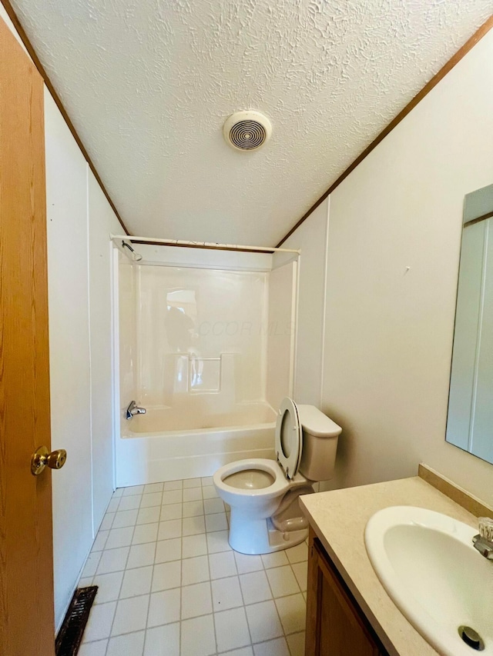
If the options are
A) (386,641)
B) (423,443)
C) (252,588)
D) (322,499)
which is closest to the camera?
(386,641)

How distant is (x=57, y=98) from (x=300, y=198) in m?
1.42

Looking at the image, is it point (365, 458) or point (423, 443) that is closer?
point (423, 443)

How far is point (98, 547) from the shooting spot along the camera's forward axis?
57.5 inches

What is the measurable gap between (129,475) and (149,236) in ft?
7.21

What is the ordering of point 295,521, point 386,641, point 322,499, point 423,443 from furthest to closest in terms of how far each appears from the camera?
point 295,521 → point 423,443 → point 322,499 → point 386,641

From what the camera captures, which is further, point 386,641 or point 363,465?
point 363,465

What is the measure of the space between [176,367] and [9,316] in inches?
91.1

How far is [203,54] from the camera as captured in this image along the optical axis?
34.9 inches

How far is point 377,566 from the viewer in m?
0.61

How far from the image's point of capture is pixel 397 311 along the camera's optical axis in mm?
1154

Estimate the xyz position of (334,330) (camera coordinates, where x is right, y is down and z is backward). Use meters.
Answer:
(0.60, 0.02, -1.66)

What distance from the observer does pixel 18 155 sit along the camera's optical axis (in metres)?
0.60

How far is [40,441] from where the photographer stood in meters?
0.71

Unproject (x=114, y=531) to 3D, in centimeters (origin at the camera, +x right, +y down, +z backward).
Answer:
(-86, 132, -158)

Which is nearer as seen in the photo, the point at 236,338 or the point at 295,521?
the point at 295,521

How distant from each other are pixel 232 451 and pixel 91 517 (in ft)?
3.65

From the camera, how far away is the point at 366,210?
136 cm

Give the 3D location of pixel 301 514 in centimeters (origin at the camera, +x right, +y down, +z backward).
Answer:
(36, 123, -160)

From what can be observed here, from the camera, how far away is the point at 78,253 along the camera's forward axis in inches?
50.1

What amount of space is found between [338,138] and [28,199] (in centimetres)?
138

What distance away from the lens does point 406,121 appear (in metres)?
1.11

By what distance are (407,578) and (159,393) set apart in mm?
2570
